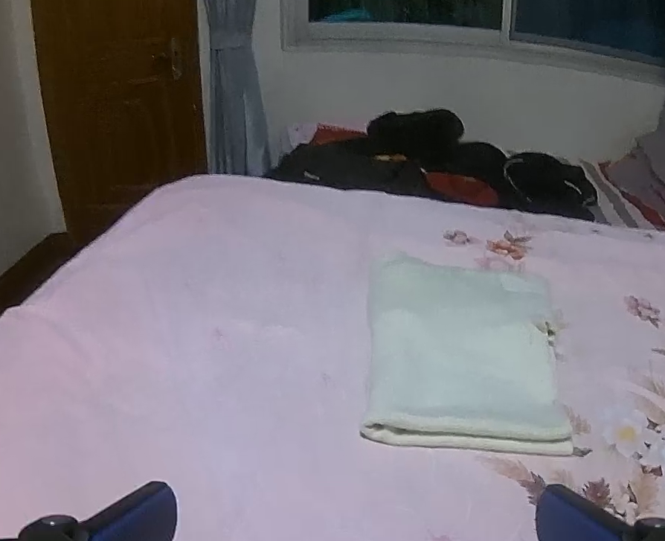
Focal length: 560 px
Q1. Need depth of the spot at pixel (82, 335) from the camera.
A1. 0.55 m.

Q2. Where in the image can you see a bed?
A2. (149, 373)

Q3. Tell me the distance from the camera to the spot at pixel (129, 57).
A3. 2.26 m.

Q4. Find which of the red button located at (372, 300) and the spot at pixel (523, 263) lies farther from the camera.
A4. No red button in view, so I can't say.

